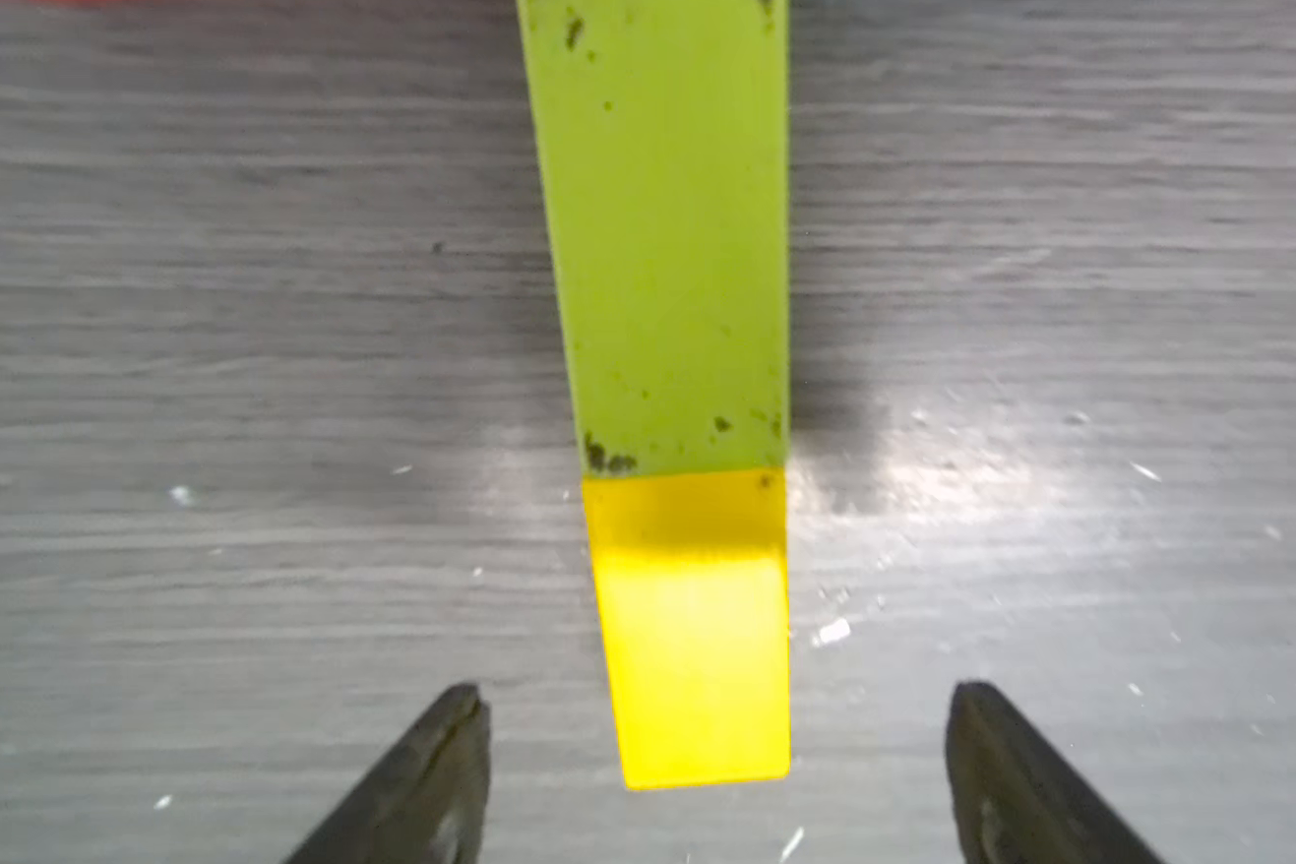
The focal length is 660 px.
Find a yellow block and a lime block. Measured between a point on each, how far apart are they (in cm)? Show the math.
Yellow block: pixel (695, 636), depth ~ 10.3 cm
Lime block: pixel (665, 216), depth ~ 8.2 cm
Difference in the image plane ~ 5.7 cm
Depth difference = 10.3 - 8.2 = 2.1 cm
Distance = sqrt(difference in the image plane**2 + depth difference**2) = sqrt(5.7**2 + 2.1**2) = 6.1 cm
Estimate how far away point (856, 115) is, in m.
0.09
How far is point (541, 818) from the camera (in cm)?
13.9
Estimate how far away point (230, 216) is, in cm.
9.3
